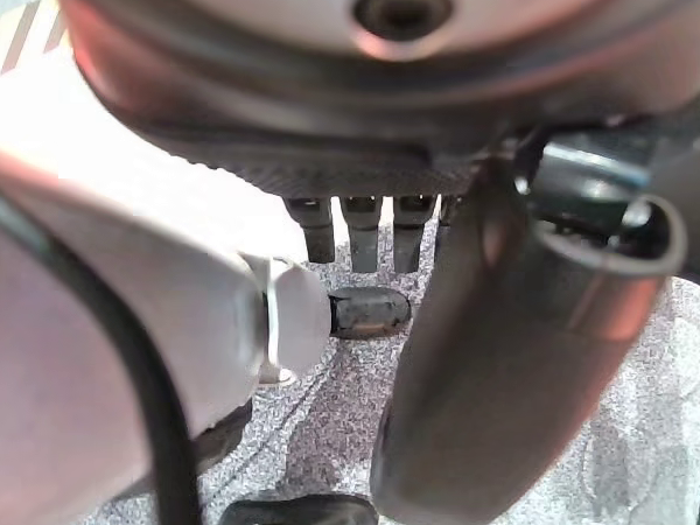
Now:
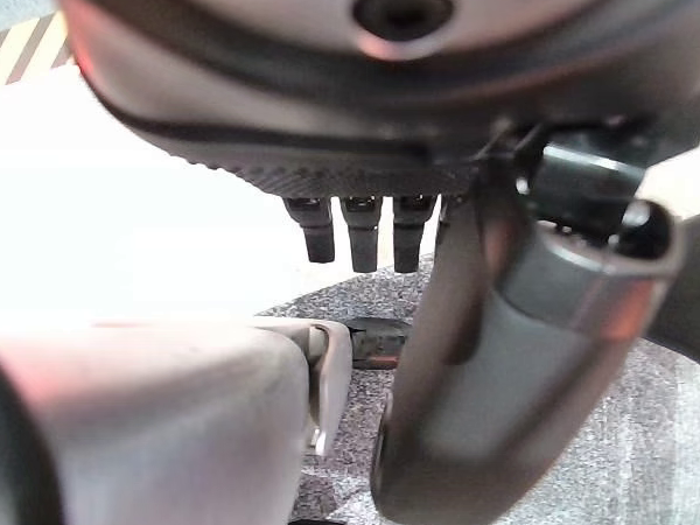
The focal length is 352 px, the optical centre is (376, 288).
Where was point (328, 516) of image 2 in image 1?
[335, 487]
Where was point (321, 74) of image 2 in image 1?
on the gripper
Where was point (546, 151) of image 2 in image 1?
on the gripper
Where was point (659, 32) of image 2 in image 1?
on the gripper
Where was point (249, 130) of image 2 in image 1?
on the gripper
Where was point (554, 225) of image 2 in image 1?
on the gripper
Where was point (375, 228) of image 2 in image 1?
on the gripper
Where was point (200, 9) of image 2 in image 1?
on the gripper
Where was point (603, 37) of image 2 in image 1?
on the gripper
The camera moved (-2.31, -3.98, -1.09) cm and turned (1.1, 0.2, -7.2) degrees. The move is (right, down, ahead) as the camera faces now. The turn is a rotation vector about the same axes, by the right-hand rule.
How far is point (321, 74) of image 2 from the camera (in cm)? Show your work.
Match in image 1: it moves with the camera, so can't triangulate
Depth ≈ 4.8 cm
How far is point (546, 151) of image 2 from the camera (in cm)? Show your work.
Match in image 1: it moves with the camera, so can't triangulate
Depth ≈ 5.3 cm
